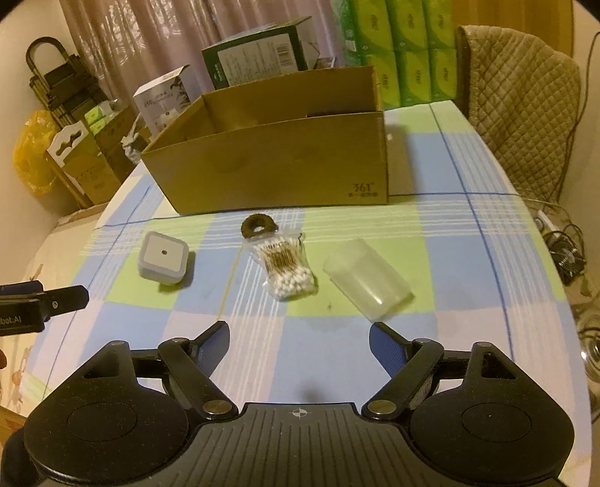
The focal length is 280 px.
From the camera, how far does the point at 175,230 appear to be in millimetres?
418

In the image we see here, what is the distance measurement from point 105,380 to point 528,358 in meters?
0.298

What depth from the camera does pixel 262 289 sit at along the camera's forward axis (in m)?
0.308

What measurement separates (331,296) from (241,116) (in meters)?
0.407

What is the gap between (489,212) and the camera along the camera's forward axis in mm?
300

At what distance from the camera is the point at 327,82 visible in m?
0.409

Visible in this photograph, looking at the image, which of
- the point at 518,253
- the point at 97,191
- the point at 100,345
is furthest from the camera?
the point at 97,191

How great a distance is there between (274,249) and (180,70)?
0.552 m

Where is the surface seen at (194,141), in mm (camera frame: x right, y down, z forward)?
(-131, -147, 313)

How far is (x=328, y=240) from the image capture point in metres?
0.332

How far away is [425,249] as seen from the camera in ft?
0.954

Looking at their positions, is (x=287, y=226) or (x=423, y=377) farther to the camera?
(x=287, y=226)

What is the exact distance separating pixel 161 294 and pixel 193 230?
116mm

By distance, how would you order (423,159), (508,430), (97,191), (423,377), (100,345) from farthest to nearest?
(97,191)
(423,159)
(100,345)
(423,377)
(508,430)

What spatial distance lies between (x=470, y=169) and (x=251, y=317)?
37.2 cm

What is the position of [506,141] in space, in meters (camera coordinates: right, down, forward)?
(0.573, -0.328, 0.570)

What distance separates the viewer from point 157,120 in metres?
0.575

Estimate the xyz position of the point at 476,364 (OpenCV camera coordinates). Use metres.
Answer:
(0.053, 0.032, 0.068)

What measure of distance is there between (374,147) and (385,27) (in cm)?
34.6

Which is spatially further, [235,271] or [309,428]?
[235,271]

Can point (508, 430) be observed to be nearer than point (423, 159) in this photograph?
Yes

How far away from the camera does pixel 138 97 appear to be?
51.6 cm

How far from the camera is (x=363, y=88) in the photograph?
40.3cm
